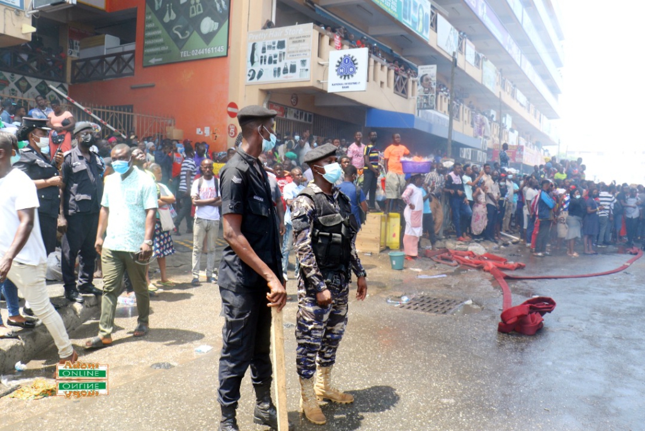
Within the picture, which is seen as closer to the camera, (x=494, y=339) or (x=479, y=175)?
(x=494, y=339)

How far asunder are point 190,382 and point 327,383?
120 centimetres

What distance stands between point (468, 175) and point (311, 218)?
12.3 m

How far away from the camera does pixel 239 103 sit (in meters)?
14.7

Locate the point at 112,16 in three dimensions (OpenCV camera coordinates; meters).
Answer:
(-7.45, -7.04, 18.16)

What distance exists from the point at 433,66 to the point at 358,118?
15.5 feet

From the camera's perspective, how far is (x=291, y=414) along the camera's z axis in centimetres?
373

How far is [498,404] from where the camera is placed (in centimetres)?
402

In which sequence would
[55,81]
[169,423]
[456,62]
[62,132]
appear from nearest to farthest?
[169,423]
[62,132]
[55,81]
[456,62]

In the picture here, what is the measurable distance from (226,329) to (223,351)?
147 mm

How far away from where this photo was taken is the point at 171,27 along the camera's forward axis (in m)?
15.9

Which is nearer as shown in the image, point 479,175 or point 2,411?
point 2,411

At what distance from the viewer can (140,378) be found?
14.1ft

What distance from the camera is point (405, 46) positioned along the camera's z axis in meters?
23.8

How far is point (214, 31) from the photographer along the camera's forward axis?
15078mm

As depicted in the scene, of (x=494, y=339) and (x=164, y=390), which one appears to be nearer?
(x=164, y=390)

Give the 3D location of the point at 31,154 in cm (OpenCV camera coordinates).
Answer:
(-303, -63, 534)

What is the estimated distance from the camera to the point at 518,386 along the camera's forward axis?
441 centimetres

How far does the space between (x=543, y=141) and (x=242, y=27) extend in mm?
60444

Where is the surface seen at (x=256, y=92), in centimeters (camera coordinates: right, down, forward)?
(-192, -357, 1489)

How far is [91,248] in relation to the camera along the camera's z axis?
20.2 feet

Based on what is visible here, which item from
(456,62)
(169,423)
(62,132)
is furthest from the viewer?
(456,62)

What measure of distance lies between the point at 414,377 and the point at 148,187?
10.5 ft
